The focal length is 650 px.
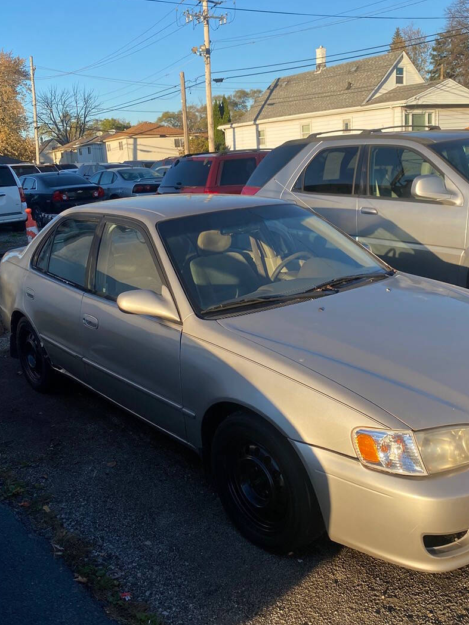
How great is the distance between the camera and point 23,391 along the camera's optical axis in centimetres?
537

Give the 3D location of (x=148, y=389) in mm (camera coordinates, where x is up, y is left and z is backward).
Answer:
(-437, 493, -3737)

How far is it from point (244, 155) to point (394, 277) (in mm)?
8622

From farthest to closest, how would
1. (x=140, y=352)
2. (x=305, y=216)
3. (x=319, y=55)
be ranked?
(x=319, y=55)
(x=305, y=216)
(x=140, y=352)

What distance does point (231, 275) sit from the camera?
379cm

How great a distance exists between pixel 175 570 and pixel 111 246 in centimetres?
213

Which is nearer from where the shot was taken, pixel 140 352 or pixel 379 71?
pixel 140 352

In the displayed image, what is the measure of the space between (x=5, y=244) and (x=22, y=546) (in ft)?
39.6

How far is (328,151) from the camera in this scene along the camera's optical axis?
23.4ft

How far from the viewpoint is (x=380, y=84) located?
3316 cm

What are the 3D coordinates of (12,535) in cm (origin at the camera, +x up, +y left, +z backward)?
(-113, 112, -332)

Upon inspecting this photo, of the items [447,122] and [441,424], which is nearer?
[441,424]

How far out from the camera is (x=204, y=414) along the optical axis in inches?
130

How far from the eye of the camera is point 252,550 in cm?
310

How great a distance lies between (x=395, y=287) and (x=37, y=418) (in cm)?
274

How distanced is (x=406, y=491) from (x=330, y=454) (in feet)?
1.10

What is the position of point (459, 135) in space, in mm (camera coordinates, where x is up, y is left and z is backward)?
(1786, -2266, -6533)

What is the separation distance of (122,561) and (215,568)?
45 centimetres

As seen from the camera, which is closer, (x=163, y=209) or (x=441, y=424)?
(x=441, y=424)

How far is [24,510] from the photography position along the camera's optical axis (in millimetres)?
3566

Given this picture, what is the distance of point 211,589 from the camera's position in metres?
2.84

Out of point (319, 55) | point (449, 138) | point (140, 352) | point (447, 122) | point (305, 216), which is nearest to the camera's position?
point (140, 352)

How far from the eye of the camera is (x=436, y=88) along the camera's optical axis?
102ft
